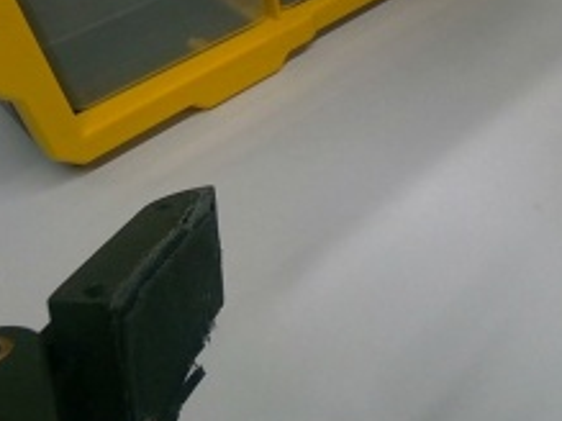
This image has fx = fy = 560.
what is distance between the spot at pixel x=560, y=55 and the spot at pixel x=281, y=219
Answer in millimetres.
Straight line: 198 millimetres.
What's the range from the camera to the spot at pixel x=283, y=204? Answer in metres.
The spot at pixel x=283, y=204 sits about 0.262 metres away.
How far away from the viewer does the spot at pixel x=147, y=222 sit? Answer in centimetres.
9.0 centimetres, roughly.
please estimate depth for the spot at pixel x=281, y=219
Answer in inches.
I'd estimate 10.1 inches.
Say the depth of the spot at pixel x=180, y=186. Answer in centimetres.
Estimated at 27.7 centimetres.
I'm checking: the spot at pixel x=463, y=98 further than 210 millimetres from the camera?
yes
